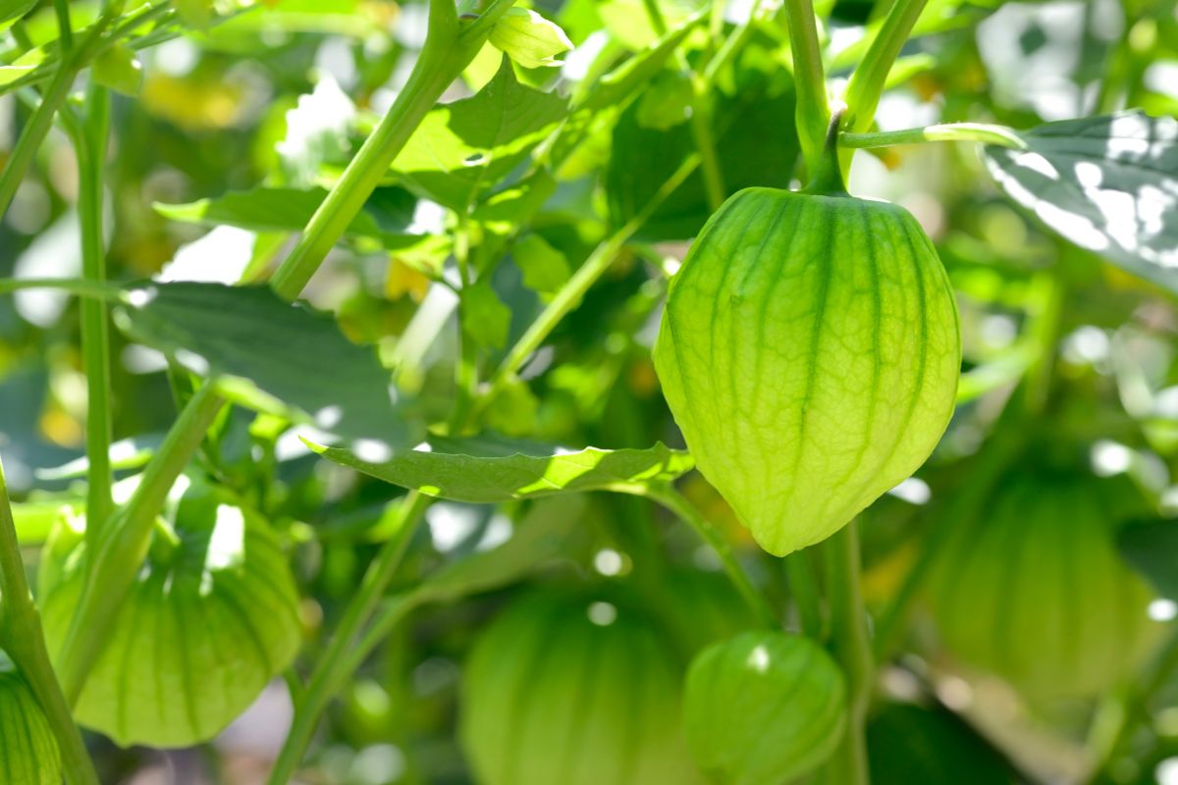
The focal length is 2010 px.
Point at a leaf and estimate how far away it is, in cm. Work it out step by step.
Location: (512, 468)
Endpoints: (307, 444), (689, 468)
Apparent size = sqrt((689 - 307)^2 + (468 - 444)^2) = 383 px
Physical size: about 6.2 cm
Distance = focal length * physical size / apparent size = 2010 * 6.2 / 383 = 32.5 cm
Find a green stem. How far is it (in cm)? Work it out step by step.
Location: (95, 311)
Endpoints: (92, 84), (95, 544)
Apparent size = sqrt((95 - 92)^2 + (544 - 84)^2) = 460 px
Physical size: about 8.1 cm
Distance = focal length * physical size / apparent size = 2010 * 8.1 / 460 = 35.4 cm
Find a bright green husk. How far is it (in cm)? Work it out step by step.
Location: (807, 358)
Endpoints: (796, 549), (818, 195)
Apparent size = sqrt((818 - 796)^2 + (549 - 195)^2) = 355 px
Physical size: about 5.4 cm
Distance = focal length * physical size / apparent size = 2010 * 5.4 / 355 = 30.6 cm
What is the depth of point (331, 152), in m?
0.400
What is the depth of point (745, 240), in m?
0.305
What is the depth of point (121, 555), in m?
0.344
